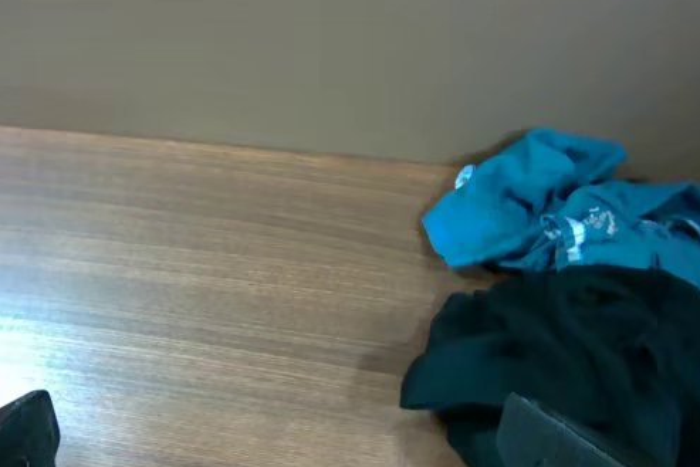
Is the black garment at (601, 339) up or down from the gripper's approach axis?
down
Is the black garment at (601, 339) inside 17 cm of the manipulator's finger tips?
no
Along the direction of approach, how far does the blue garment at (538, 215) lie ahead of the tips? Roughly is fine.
about 0.35 m
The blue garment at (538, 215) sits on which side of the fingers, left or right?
right
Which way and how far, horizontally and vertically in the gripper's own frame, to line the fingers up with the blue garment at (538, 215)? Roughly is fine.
0.24 m right / 0.08 m down
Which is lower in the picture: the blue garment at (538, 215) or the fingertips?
the fingertips
